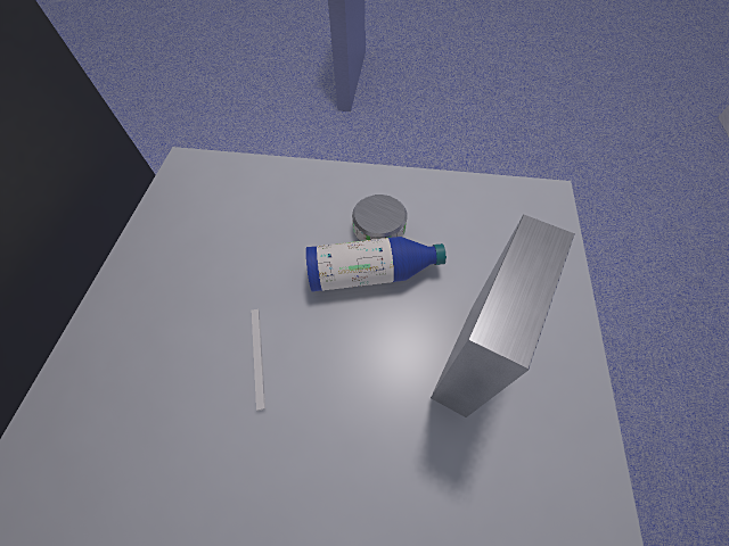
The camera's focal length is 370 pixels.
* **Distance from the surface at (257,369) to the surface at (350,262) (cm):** 18.2
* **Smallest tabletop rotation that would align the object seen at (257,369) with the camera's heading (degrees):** 10
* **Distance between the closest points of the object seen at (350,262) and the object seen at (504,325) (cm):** 6.7
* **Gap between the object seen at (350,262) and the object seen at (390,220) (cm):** 1.0
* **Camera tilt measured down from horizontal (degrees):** 59
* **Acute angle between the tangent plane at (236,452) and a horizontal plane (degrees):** 0
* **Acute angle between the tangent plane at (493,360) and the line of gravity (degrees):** 1
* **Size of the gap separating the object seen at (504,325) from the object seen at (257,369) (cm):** 20.4
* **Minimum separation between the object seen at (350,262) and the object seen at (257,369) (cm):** 7.9
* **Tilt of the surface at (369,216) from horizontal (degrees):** 0
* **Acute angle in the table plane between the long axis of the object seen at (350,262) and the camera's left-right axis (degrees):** 7
